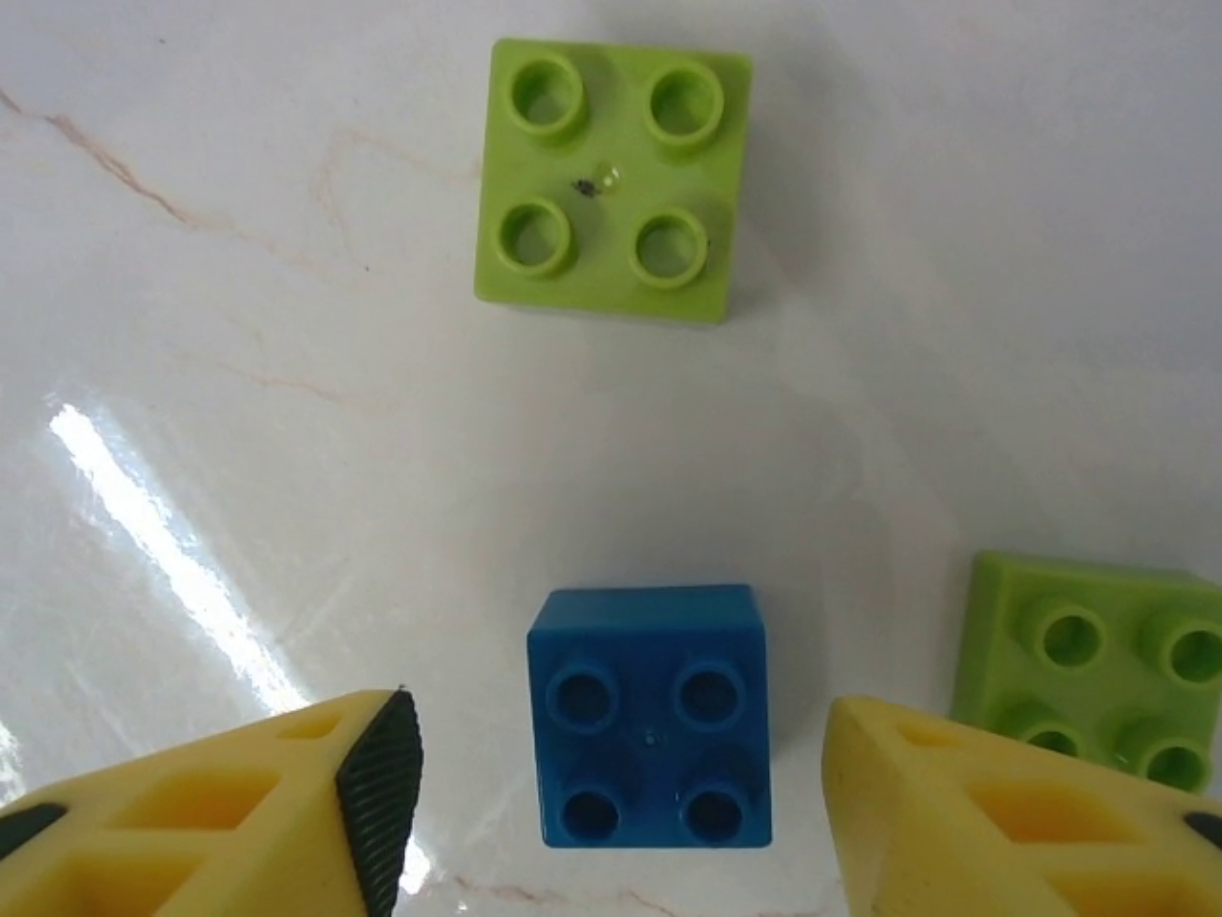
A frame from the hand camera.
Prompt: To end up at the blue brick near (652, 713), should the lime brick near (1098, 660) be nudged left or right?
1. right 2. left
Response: 2. left

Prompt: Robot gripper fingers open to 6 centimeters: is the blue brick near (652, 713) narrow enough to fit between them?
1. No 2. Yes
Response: 2. Yes

